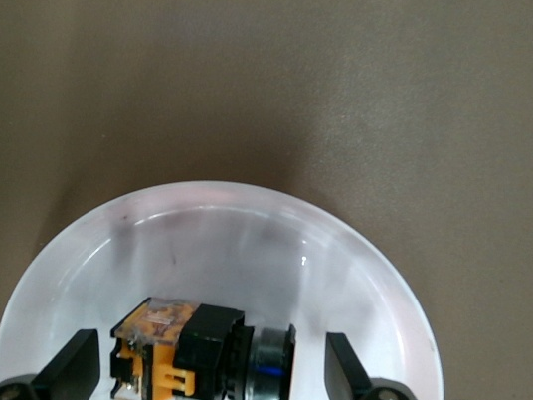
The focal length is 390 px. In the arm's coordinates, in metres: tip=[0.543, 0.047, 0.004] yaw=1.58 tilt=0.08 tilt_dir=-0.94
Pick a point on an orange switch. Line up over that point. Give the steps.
Orange switch: pixel (204, 358)
Going straight down, the gripper lands at: (215, 341)
Offset right in the image ≈ -0.001 m
Offset up in the image ≈ 0.008 m (measured in the arm's xy plane; from this camera angle, the point appears below the landing spot)
Image right, in the arm's axes = (cos(yaw), sin(yaw)) = (cos(1.58), sin(1.58)) = (-0.009, 1.000)
Image up, in the arm's axes = (-sin(yaw), cos(yaw)) = (-1.000, -0.009)
Move = offset right × image right + offset up × image up = -0.001 × (-0.009, 1.000) + 0.008 × (-1.000, -0.009) = (-0.008, -0.001) m
Target = tip + move = (0.543, 0.047) + (-0.008, -0.001) = (0.535, 0.046) m
Distance to move = √((-0.008)² + (-0.001)²) = 0.008 m
Lined up before the move (within 0.02 m)? 0.008 < 0.02, so yes
